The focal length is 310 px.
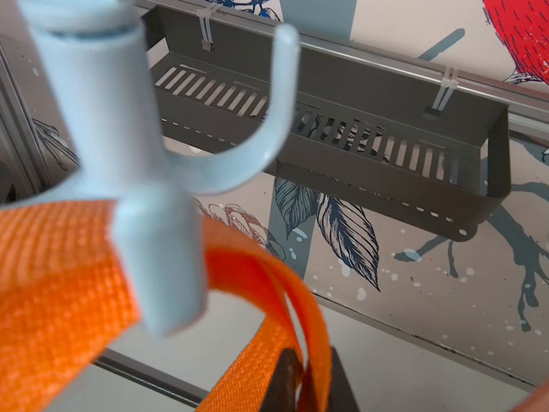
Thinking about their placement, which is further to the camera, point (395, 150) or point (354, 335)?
point (354, 335)

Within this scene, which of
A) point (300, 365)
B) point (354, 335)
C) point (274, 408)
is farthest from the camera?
point (354, 335)

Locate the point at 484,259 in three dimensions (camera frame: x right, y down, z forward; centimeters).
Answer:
(31.8, 7.5, 44.2)

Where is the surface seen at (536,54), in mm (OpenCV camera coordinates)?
(274, -148, 287)

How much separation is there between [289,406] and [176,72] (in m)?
0.395

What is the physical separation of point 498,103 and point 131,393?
564mm

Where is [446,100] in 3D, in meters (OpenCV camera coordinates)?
(0.177, -0.101, 0.294)

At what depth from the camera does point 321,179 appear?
0.286 m

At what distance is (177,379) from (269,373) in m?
0.426

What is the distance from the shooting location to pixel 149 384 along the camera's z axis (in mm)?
476

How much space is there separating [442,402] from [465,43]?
0.487m

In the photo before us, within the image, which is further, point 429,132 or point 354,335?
point 354,335

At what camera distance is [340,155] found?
251mm

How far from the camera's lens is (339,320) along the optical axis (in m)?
0.566

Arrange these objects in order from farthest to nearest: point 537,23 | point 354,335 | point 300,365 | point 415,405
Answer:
point 354,335
point 415,405
point 537,23
point 300,365

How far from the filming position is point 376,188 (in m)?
0.261

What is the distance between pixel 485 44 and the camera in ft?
0.990

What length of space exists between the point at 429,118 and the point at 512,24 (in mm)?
118

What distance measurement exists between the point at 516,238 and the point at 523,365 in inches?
10.33

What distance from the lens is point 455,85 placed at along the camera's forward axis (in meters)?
0.279

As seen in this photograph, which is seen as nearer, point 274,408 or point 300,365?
point 274,408

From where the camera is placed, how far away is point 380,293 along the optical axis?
1.855 feet

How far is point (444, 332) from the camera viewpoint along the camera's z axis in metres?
0.551
